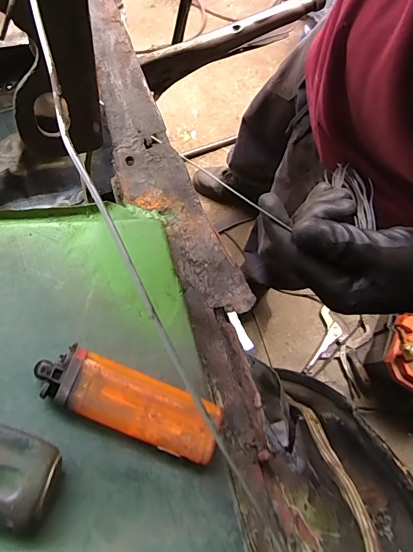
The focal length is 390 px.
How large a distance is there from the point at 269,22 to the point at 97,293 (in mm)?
290

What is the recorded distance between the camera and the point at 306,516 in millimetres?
212

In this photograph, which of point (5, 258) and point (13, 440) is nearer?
point (13, 440)

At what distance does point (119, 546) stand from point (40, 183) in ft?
0.863

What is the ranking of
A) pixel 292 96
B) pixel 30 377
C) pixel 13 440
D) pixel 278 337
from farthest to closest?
pixel 278 337 > pixel 292 96 > pixel 30 377 > pixel 13 440

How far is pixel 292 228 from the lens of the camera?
0.304 meters

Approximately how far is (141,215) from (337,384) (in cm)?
117.6

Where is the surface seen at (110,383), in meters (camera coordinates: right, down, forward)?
(-0.041, 0.043, 0.170)

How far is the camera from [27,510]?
0.140 metres

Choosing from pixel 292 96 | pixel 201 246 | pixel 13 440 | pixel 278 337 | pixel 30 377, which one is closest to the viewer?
pixel 13 440

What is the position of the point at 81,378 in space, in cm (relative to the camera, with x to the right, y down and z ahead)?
(-5.2, 4.0, 16.6)

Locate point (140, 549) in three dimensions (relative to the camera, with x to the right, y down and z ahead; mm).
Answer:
(-26, 100, 167)

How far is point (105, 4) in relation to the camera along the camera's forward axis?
266 mm

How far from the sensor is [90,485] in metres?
0.171

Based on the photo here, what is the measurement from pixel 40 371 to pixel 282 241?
20.1 cm

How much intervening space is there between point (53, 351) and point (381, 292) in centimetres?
23.5

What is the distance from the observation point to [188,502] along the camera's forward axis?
0.178m

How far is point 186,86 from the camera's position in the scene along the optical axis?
146.6 centimetres

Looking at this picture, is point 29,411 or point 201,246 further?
point 201,246

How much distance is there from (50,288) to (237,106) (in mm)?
1457

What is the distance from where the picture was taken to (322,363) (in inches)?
50.52

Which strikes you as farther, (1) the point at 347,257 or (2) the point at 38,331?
(1) the point at 347,257

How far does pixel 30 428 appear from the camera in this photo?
170 mm
